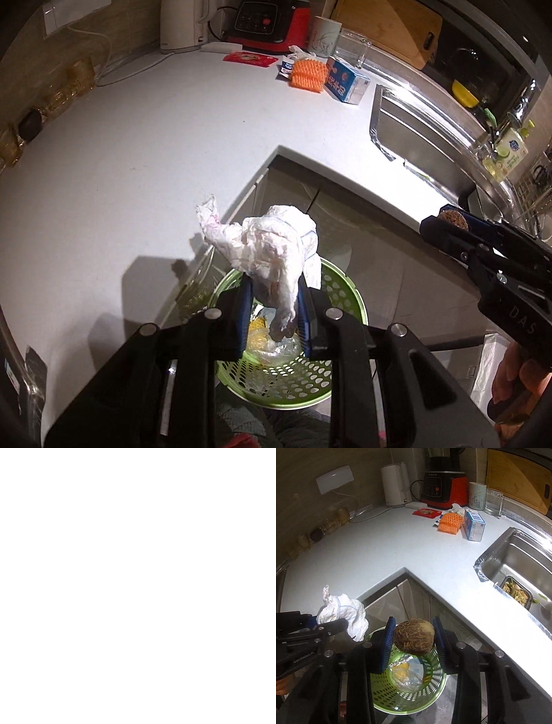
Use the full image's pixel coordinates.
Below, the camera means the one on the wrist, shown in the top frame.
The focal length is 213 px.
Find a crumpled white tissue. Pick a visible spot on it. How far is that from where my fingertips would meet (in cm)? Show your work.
Where the fingertips would meet: at (271, 279), depth: about 13.1 cm
Crumpled white tissue: at (273, 245), depth: about 9.5 cm
Ahead = object depth - fingertip depth = 9.5 - 13.1 = -3.6 cm
Right of the fingertips: about 0.1 cm
Down from the fingertips: about -2.5 cm
Straight-line distance = sqrt(ahead^2 + right^2 + down^2) = sqrt((-3.6)^2 + 0.1^2 + (-2.5)^2) = 4.4 cm
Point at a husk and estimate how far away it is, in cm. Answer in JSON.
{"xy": [453, 217], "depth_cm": 10.5}
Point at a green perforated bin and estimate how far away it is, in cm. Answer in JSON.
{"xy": [304, 380], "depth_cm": 32.3}
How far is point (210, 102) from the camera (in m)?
0.278
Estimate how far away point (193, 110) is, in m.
0.264
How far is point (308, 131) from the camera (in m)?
0.271
